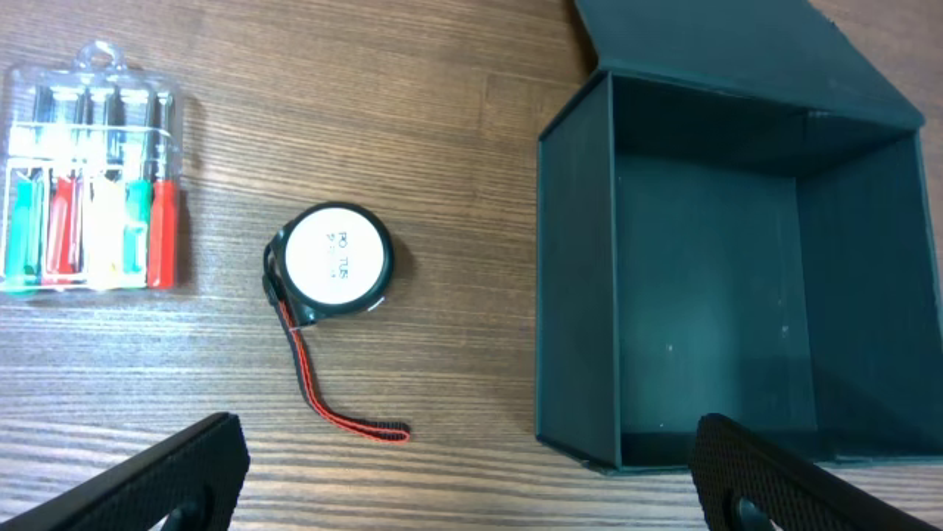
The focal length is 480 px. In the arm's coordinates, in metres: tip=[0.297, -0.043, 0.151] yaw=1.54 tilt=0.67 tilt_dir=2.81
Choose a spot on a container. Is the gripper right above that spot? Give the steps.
Container: at (575, 297)
Where the gripper would land: (399, 383)
Gap right in the picture ≈ 0.080 m
Gap up in the picture ≈ 0.043 m
Picture right, in the arm's axes = (cos(yaw), sin(yaw)) = (cos(1.54), sin(1.54)) = (0.031, 1.000)
Picture up, in the arm's axes = (-sin(yaw), cos(yaw)) = (-1.000, 0.031)
Move = gap right × picture right + gap up × picture up = 0.080 × (0.031, 1.000) + 0.043 × (-1.000, 0.031) = (-0.041, 0.081) m
New position = tip + move = (0.297, -0.043) + (-0.041, 0.081) = (0.256, 0.038) m
Distance to move = √((-0.041)² + 0.081²) = 0.091 m
Lined up (within 0.02 m)? 0.091 ≥ 0.02, so no
